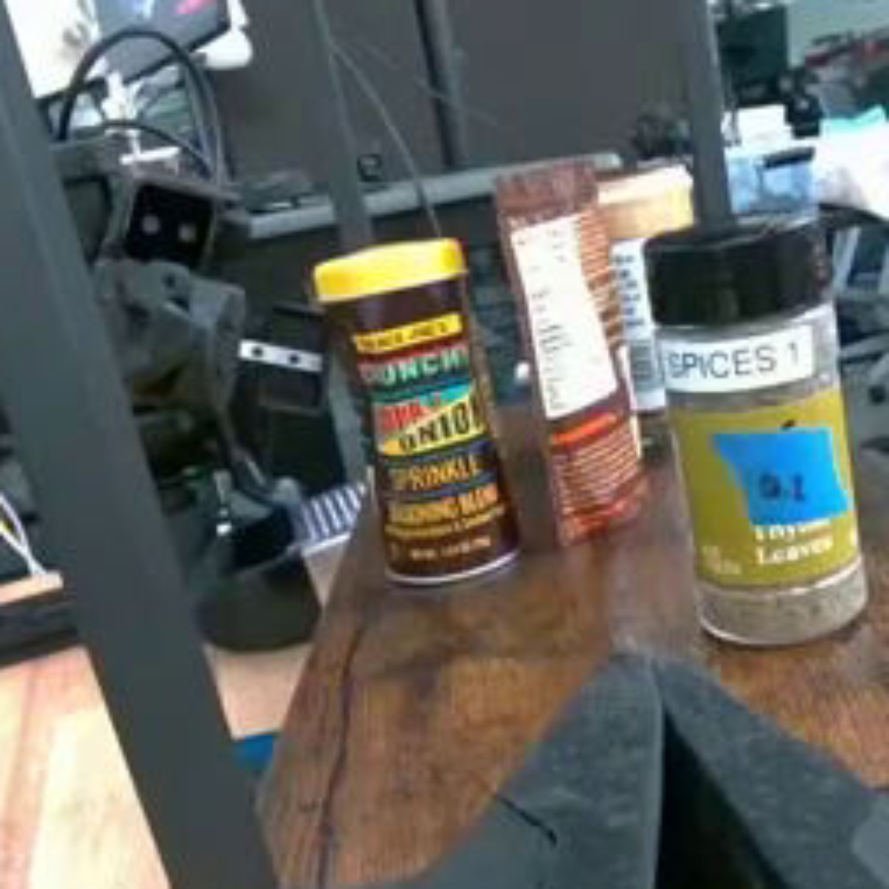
how wide would u say the jar at (x=740, y=274) is
~1.5 inches
What's the distance between the yellow lid at (x=404, y=264) and the jar at (x=740, y=274)?
~5.2 inches
What distance separates the jar at (x=740, y=274) from the camera?
~9.8 inches
How long is the jar at (x=740, y=274) please?
~3.9 inches
